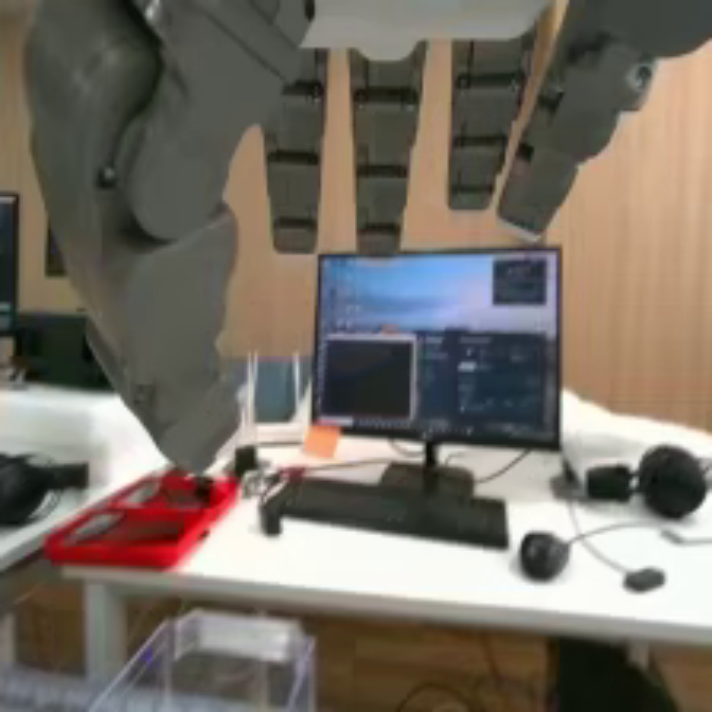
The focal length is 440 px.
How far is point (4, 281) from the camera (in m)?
1.255
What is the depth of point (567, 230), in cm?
230.7
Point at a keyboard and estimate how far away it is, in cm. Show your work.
Pixel: (389, 510)
Edge pixels: (275, 496), (506, 525)
Apparent size = √((506 - 275)² + (525 - 496)²) = 233 px
Real size ≈ 43.0 cm
Distance = focal length · real size / apparent size = 440 · 43.0 / 233 = 81.2 cm
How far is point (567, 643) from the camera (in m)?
0.905
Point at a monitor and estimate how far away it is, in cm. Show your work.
Pixel: (440, 348)
Edge pixels: (317, 344), (558, 348)
Apparent size = √((558 - 317)² + (348 - 344)²) = 241 px
Real size ≈ 53.3 cm
Distance = focal length · real size / apparent size = 440 · 53.3 / 241 = 97.3 cm
